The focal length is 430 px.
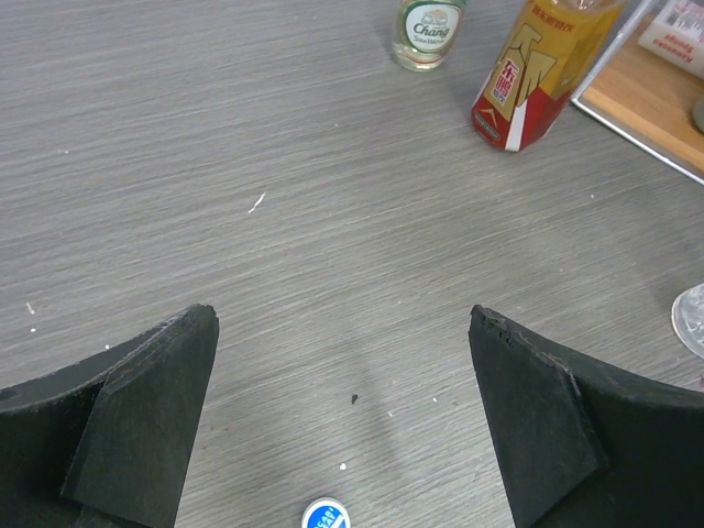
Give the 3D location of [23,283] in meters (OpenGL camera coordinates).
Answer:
(-0.249, -0.013, -0.323)

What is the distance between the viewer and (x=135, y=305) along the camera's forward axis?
0.323 metres

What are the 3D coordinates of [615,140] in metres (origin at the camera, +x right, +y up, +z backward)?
(0.267, 0.128, -0.435)

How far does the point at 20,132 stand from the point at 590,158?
0.529 meters

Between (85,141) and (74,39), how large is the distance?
13.3cm

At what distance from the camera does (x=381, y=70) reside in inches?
17.59

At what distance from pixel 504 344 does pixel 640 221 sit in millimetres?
362

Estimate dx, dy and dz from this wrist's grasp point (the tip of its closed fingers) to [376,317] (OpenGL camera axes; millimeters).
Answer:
(22, -21, -186)

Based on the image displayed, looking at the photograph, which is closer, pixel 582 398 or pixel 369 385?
pixel 582 398

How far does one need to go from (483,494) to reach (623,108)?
1.295 feet

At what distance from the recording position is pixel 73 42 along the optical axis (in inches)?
16.76

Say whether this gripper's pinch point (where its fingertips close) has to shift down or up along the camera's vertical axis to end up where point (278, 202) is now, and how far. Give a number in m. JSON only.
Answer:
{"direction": "up", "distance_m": 0.073}

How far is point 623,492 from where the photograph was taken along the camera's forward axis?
0.069 meters

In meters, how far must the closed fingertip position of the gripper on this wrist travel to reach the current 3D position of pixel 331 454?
0.180

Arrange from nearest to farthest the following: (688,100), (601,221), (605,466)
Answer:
(605,466) < (601,221) < (688,100)

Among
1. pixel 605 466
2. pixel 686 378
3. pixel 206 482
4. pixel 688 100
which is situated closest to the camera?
pixel 605 466

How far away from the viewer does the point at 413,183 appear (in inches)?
15.39

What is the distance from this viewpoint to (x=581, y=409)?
8.0cm

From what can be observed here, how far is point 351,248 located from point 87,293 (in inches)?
8.09

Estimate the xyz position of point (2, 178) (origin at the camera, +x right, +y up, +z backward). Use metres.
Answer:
(-0.293, 0.073, -0.357)

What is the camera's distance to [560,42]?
0.307 metres

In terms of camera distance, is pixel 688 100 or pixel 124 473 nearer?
pixel 124 473

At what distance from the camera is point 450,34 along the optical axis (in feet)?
1.348

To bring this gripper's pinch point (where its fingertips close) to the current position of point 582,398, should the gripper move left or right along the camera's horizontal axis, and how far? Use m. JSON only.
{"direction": "right", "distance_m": 0.046}

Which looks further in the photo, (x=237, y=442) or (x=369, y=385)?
(x=369, y=385)

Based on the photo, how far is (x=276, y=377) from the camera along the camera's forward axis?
310mm

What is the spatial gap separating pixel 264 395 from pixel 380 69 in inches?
13.41
